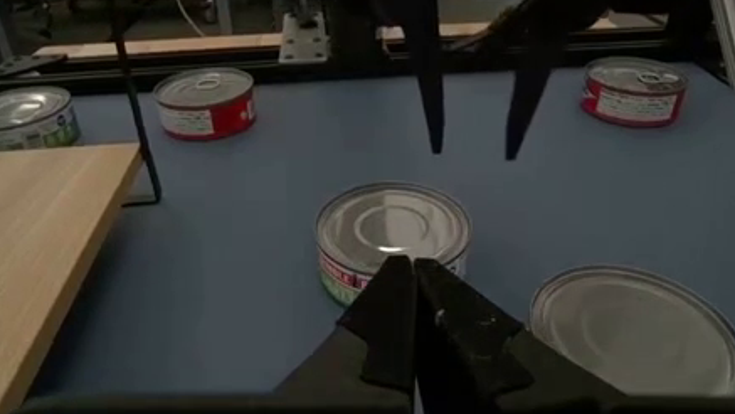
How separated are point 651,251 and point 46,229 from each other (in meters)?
0.34

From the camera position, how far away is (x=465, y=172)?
15.89 inches

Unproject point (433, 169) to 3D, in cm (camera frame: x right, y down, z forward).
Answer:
(4.9, -2.9, 40.9)

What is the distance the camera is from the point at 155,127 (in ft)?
1.58

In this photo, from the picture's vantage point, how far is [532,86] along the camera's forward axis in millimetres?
240

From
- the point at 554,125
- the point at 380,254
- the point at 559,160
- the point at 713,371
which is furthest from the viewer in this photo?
the point at 554,125

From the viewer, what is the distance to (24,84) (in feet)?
1.75

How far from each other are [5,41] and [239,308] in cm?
316.2

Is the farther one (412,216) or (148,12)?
(148,12)

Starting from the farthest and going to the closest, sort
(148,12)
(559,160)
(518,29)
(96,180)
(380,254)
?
(148,12)
(518,29)
(559,160)
(96,180)
(380,254)

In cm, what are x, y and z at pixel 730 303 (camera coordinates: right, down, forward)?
(19.4, 5.2, 29.0)

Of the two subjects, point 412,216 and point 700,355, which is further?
point 412,216

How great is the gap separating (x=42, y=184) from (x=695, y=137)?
480mm

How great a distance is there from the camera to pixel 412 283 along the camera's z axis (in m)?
0.09

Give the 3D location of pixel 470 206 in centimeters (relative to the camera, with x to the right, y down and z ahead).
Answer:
(6.9, -0.1, 36.9)

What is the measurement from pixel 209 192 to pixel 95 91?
0.25 meters

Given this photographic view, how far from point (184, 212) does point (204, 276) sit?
72 millimetres

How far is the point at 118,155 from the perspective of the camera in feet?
1.14

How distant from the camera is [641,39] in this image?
59.9 centimetres

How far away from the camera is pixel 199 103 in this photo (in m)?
0.44

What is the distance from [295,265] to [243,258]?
0.03 metres

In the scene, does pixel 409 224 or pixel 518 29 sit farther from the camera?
pixel 518 29

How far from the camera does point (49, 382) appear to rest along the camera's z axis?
0.842 feet
